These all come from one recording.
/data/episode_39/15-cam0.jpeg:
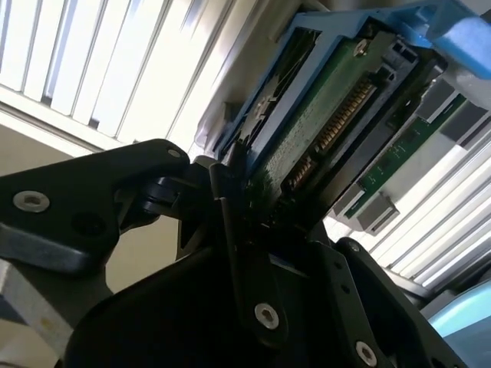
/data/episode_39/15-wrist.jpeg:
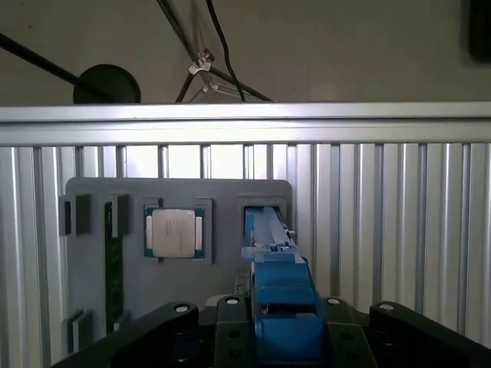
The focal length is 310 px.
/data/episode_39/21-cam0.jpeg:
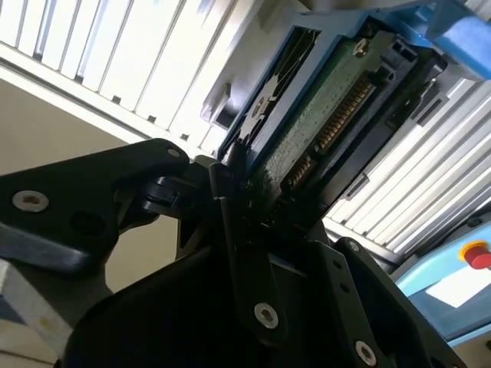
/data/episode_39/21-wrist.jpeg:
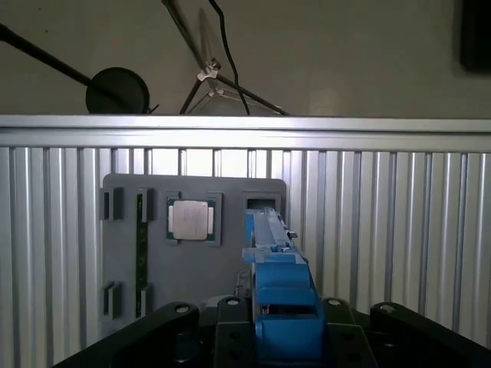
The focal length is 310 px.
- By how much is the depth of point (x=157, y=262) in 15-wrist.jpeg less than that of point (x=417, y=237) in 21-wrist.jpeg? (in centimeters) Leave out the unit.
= 8
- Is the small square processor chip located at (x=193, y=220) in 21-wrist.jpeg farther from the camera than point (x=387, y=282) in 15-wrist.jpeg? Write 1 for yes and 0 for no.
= 1
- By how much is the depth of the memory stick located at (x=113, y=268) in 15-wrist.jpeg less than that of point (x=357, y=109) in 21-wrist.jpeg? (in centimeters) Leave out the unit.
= 88
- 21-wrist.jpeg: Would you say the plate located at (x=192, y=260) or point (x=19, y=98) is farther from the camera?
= point (x=19, y=98)
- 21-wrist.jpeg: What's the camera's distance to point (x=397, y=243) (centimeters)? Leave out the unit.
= 35
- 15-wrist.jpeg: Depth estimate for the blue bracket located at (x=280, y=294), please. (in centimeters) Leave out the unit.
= 11
